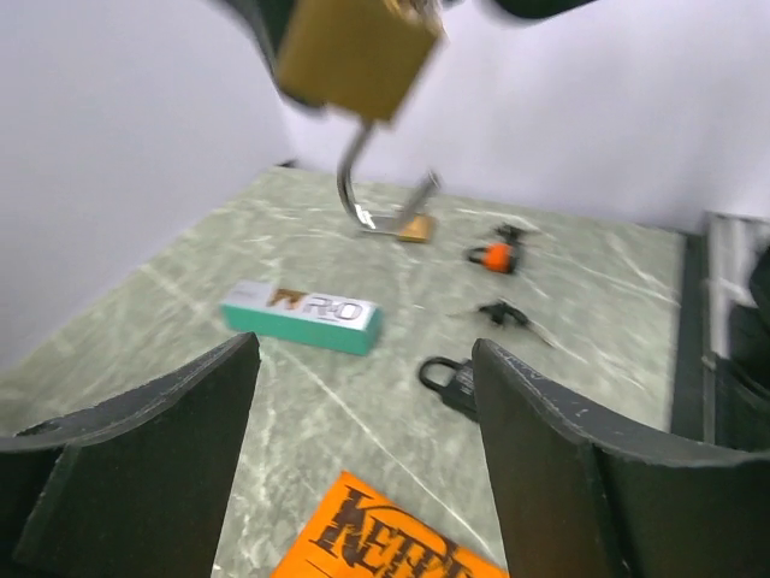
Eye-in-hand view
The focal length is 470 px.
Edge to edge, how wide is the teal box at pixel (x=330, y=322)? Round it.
~6 cm

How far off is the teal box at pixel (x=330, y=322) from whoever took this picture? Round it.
~51 cm

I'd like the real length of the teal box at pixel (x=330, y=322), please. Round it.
~19 cm

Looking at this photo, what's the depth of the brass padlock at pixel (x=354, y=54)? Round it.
~13 cm

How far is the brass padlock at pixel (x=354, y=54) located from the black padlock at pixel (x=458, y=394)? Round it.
~37 cm

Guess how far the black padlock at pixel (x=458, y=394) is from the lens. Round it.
~45 cm

